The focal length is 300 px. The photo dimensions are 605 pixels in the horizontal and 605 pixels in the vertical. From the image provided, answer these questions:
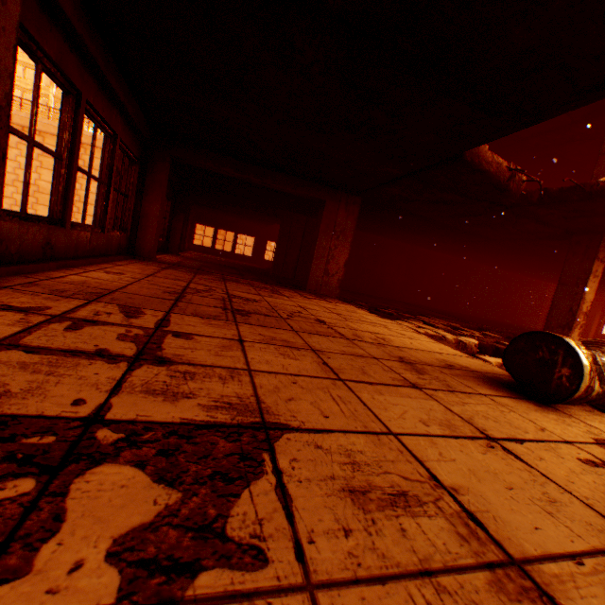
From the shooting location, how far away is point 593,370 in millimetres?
2156

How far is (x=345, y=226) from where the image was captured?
25.8 ft

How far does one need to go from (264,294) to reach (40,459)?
450cm

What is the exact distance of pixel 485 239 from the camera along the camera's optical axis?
31.1ft

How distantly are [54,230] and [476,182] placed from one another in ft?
20.2

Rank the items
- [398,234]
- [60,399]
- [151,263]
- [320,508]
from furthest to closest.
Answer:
[398,234], [151,263], [60,399], [320,508]

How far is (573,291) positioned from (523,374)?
644 centimetres

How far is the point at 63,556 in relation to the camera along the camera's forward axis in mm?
554

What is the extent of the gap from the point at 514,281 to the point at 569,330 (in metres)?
10.9

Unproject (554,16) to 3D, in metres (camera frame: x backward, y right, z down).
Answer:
(-2.09, 1.74, -1.97)

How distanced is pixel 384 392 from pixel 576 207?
6.25m

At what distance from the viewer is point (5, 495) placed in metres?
0.64

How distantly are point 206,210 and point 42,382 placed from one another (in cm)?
1859

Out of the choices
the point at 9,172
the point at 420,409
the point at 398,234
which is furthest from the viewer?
the point at 9,172

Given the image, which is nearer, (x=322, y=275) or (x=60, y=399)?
(x=60, y=399)

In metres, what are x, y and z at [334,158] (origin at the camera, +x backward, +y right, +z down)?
(-5.53, 0.58, -2.64)

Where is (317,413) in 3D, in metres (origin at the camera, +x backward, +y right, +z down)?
(-1.32, 0.06, 0.48)

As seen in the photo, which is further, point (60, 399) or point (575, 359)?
point (575, 359)

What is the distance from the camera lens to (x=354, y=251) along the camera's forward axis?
1345 cm

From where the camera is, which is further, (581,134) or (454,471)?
(581,134)

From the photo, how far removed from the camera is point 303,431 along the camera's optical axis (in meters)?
1.15

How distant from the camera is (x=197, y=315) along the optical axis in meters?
2.64

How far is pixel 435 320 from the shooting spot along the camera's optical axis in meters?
7.89
